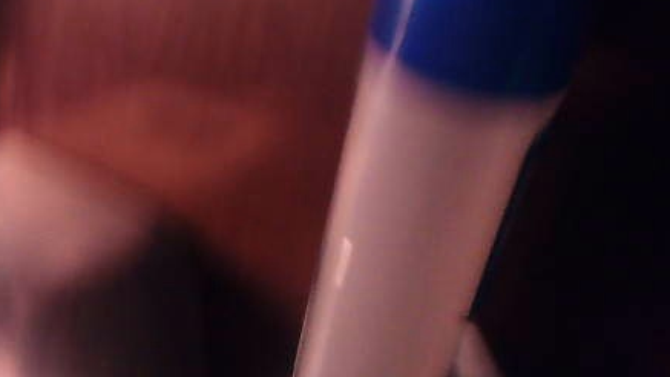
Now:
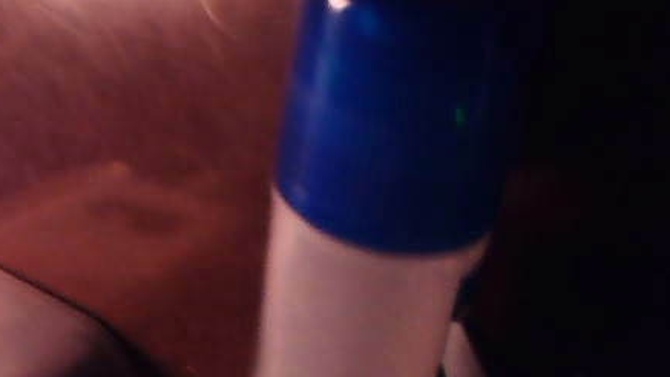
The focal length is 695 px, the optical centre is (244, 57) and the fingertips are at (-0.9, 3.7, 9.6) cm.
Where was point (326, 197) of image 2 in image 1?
[431, 41]
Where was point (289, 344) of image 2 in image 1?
[370, 190]
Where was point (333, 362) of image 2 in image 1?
[411, 204]
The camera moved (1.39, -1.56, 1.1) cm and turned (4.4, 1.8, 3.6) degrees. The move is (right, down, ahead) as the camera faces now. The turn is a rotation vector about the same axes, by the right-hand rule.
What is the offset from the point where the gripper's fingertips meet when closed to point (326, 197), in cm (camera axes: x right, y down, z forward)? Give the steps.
Same point in image 1: (431, 41)
Lens distortion: small
Corrected for the turn = (431, 41) rotated by (-4.4, -1.8, -3.6) degrees = (408, 83)
Disparity in y = 83 - 197 = -114 px
Pixels from centre = 83 - 57 = 26 px
Depth = (focal length * move down - pixels from centre * move ahead) / disparity = (695 * (-1.56) - 26 * 1.1) / (-114) = (-1084.2 - 28.6) / (-114) = -1112.8 / (-114) = 9.8 cm
Right of the camera = (x - centre x) * depth / focal length = (326 - 244) * 9.8 / 695 = 1.2 cm
Down from the camera = (y - centre y) * depth / focal length = (197 - 57) * 9.8 / 695 = 2.0 cm
Offset = (right, down, depth) - fingertips = (1.2, 2.0, 9.8) - (-0.9, 3.7, 9.6) = (2.1, -1.7, 0.2) cm
Would closing now pinch that exact spot? maybe
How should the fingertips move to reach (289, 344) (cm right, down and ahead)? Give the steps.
Same point in image 1: (370, 190)
Lens distortion: small
Corrected for the turn = (370, 190) rotated by (-4.4, -1.8, -3.6) degrees = (359, 238)
Disparity in y = 238 - 344 = -106 px
Pixels from centre = 238 - 57 = 181 px
Depth = (focal length * move down - pixels from centre * move ahead) / disparity = (695 * (-1.56) - 181 * 1.1) / (-106) = (-1084.2 - 199.1) / (-106) = -1283.3 / (-106) = 12.1 cm
Right of the camera = (x - centre x) * depth / focal length = (289 - 244) * 12.1 / 695 = 0.8 cm
Down from the camera = (y - centre y) * depth / focal length = (344 - 57) * 12.1 / 695 = 5.0 cm
Offset = (right, down, depth) - fingertips = (0.8, 5.0, 12.1) - (-0.9, 3.7, 9.6) = (1.7, 1.3, 2.5) cm
Would closing now pinch that exact spot? no
